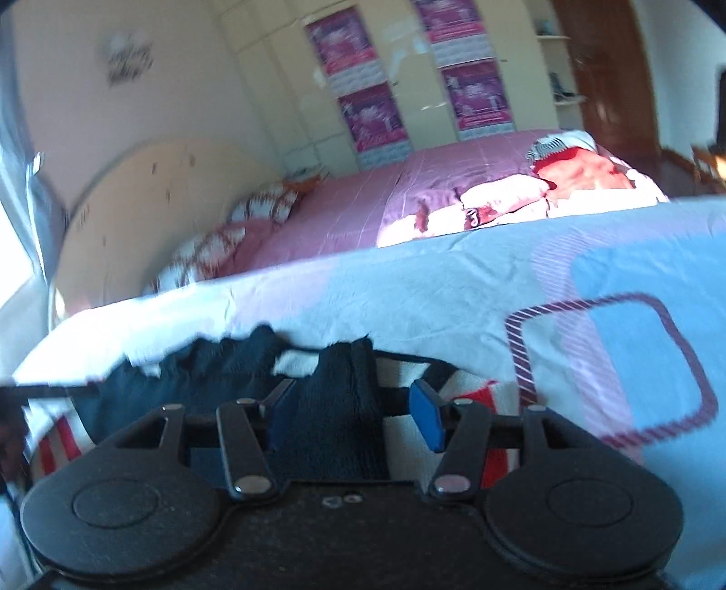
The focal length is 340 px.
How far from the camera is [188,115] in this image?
1617mm

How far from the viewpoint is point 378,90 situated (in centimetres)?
198.3

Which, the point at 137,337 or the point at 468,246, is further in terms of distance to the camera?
the point at 137,337

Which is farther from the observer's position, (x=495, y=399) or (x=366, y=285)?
(x=366, y=285)

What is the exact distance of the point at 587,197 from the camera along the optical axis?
28.46 inches

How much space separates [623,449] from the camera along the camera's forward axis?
0.363 ft

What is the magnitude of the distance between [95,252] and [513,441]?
1.542 m

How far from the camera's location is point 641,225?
0.708 feet

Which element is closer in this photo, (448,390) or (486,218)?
(448,390)

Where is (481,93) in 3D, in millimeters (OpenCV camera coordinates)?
(835, -1460, 1826)

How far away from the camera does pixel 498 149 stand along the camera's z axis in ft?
4.326

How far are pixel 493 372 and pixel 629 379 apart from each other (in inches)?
3.17

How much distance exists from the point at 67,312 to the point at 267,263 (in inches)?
33.91

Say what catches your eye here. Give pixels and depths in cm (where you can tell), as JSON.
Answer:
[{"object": "black sleeve", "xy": [340, 408], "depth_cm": 17.9}, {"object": "sweater", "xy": [467, 385]}]

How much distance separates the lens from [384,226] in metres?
1.055

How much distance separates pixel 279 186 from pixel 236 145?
58.4 cm

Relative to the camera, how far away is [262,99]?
2.156 meters

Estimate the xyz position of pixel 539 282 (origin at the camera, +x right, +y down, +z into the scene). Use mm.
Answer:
(132, -21, 220)
